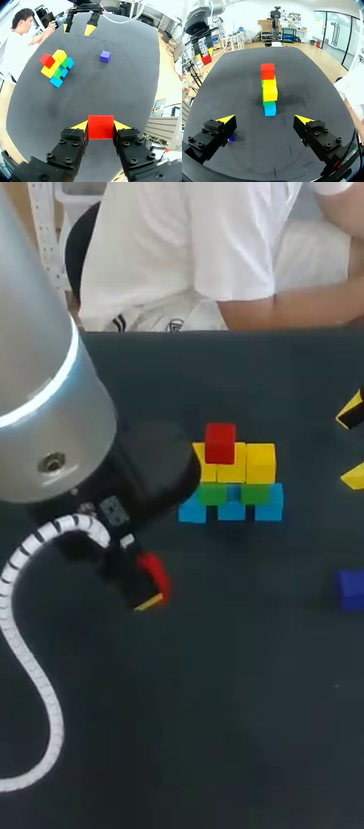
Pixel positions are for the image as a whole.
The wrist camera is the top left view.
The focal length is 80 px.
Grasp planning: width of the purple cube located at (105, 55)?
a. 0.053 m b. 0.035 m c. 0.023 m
b.
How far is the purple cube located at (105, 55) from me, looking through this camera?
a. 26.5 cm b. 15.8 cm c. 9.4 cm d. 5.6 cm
a.
